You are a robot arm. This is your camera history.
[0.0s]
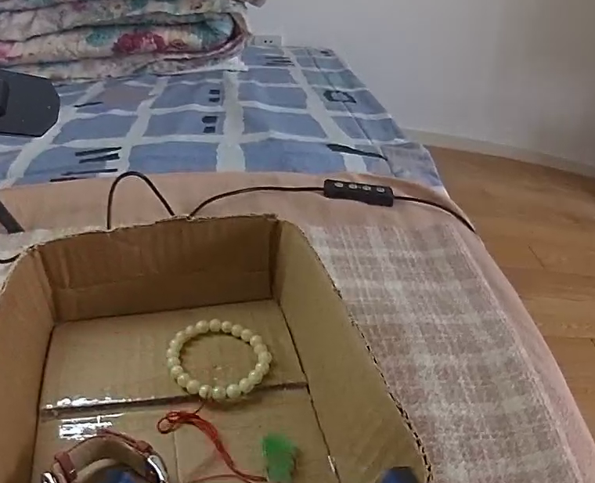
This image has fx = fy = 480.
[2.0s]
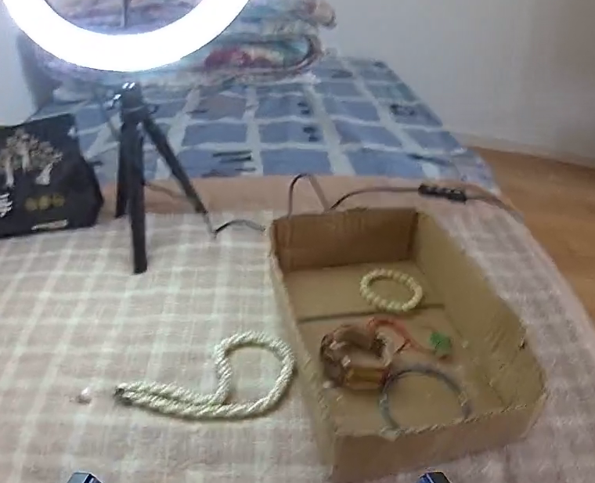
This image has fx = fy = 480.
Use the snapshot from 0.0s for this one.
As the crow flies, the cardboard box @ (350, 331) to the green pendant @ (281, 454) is 6.9cm.
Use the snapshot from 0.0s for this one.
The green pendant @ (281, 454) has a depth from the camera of 21.6cm.
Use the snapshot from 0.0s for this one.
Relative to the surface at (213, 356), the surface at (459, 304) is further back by 6.6cm.
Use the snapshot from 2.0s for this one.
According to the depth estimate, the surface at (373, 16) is 154.7cm from the camera.
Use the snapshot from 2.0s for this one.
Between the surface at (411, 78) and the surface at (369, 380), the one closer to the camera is the surface at (369, 380).
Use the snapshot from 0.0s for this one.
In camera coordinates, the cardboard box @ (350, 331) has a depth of 21.8cm.
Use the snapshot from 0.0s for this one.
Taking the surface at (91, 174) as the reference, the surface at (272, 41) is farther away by 90.7cm.
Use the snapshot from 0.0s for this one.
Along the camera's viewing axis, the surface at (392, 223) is 43.7cm out.
